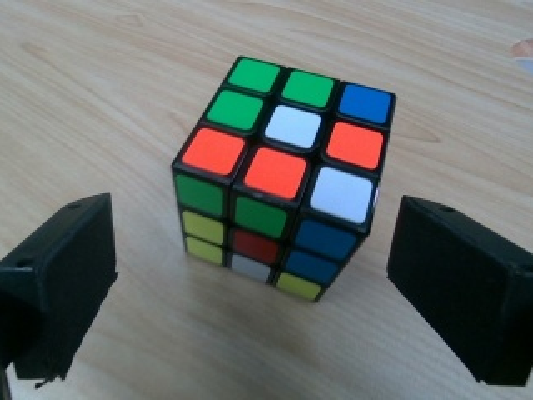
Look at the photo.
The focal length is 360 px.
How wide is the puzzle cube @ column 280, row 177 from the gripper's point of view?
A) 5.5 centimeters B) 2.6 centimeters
A) 5.5 centimeters
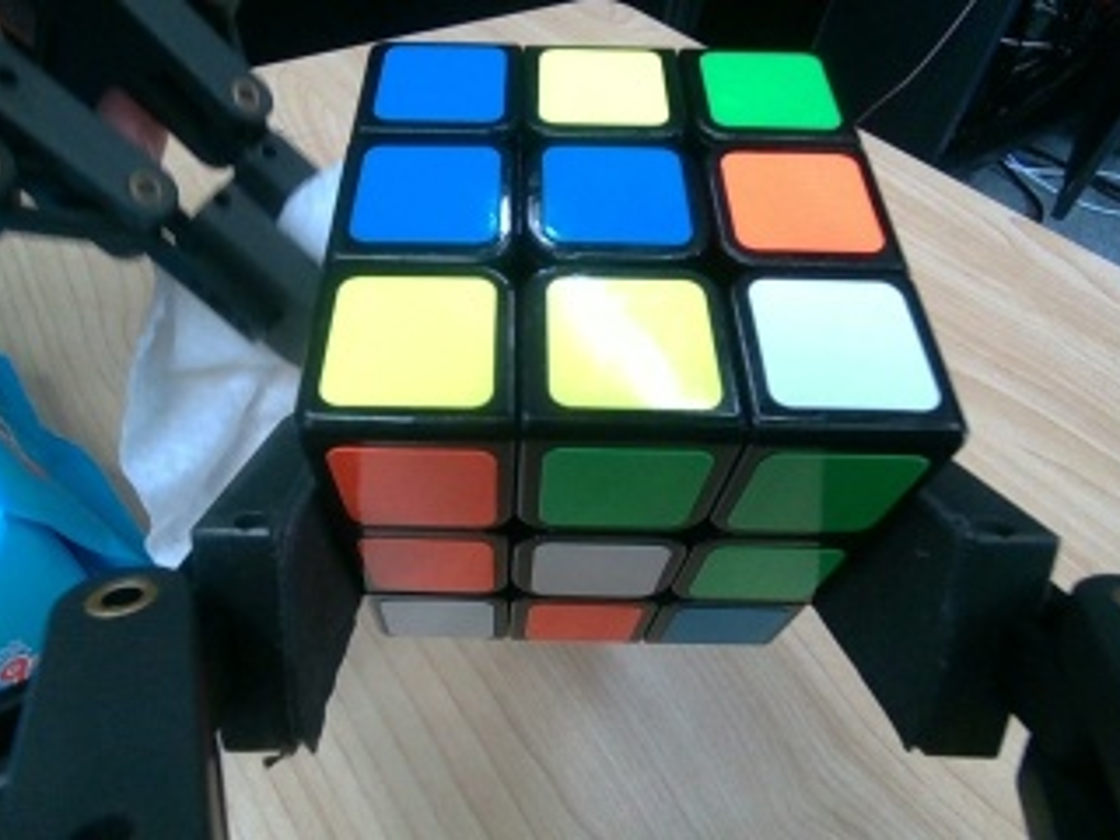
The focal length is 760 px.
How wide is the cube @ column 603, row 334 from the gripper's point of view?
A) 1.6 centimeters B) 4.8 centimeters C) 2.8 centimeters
B) 4.8 centimeters
